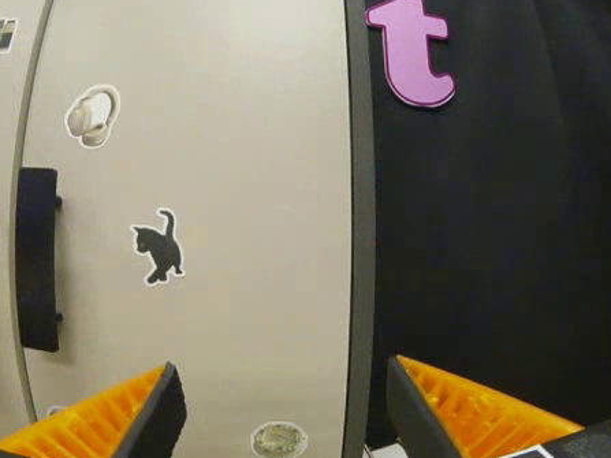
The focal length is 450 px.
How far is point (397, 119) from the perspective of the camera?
750 mm

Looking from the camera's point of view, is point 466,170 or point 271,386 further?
point 466,170

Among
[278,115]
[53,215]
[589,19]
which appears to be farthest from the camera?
[589,19]

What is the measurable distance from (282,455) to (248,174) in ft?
0.846

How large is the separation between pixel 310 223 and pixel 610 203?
2.373 feet

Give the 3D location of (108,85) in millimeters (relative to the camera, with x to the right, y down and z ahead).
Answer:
(-147, -118, 284)

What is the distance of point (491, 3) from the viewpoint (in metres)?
0.779

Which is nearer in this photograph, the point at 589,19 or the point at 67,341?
the point at 67,341

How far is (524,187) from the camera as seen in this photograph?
2.555 ft

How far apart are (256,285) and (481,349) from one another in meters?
0.636

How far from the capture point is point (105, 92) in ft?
0.933

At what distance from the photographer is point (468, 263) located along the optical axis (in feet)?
2.508

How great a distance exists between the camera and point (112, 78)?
28.5cm

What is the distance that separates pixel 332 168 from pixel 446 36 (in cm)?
64.8

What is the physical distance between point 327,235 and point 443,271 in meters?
0.512

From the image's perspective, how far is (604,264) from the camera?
720 mm

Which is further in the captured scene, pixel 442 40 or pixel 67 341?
pixel 442 40

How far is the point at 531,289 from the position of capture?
0.779 meters

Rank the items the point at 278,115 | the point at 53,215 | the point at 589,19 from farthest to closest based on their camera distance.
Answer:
the point at 589,19
the point at 278,115
the point at 53,215

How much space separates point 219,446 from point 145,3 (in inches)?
15.96

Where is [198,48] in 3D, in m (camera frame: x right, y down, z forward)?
(-0.079, -0.151, 0.292)

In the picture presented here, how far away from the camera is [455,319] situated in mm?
762

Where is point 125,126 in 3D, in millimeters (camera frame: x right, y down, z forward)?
(-131, -81, 287)
